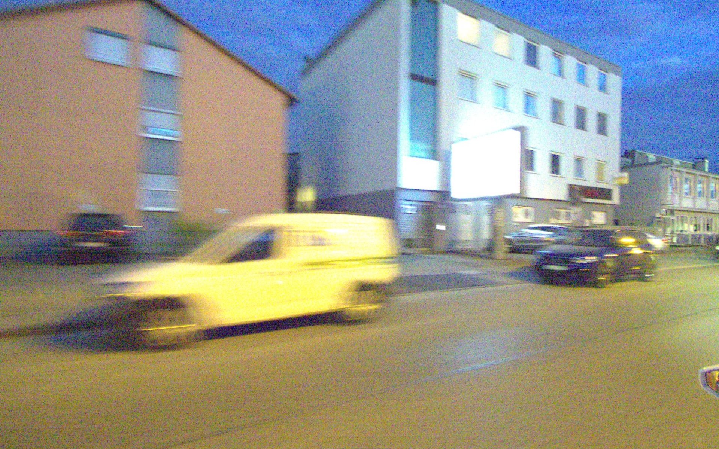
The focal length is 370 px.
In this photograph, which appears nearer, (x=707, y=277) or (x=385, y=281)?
(x=385, y=281)

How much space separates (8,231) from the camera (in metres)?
13.8

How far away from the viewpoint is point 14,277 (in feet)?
29.2

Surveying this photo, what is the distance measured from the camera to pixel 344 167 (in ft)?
75.3

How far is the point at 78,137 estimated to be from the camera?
583 inches

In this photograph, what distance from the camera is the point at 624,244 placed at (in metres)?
11.0

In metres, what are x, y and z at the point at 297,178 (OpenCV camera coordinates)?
(-6.02, -4.31, 34.00)

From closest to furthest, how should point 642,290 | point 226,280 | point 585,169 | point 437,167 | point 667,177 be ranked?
point 226,280, point 642,290, point 437,167, point 585,169, point 667,177

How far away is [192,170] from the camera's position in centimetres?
1691

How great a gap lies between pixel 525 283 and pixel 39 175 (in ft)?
58.8

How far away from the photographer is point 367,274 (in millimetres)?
6081

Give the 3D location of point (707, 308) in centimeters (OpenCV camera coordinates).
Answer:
(670, 152, 715)

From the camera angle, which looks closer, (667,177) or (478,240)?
(478,240)

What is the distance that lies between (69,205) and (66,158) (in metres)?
1.79

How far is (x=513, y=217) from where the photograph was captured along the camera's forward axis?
72.9 feet

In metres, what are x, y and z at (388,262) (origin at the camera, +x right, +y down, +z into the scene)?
(0.46, 0.60, 6.43)

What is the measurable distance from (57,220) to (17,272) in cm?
608

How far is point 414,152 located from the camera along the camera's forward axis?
18.3 meters

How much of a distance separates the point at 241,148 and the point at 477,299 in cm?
1398

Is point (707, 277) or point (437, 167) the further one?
point (437, 167)

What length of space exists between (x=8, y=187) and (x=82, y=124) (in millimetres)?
3402

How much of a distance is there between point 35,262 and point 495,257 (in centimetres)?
1674

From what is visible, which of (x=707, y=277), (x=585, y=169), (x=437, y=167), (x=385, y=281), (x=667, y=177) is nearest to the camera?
(x=385, y=281)
